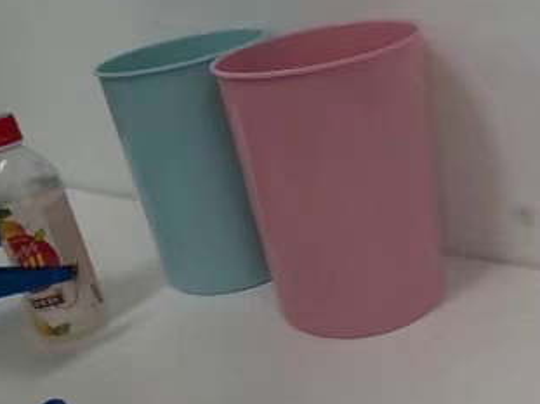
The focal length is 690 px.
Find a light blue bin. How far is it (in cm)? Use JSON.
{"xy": [190, 162], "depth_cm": 59.0}
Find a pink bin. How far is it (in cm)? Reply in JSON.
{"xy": [342, 181], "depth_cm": 48.5}
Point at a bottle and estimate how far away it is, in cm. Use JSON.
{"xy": [40, 240], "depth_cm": 58.6}
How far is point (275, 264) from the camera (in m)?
0.555
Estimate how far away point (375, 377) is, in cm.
50.0
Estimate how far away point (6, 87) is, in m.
1.013
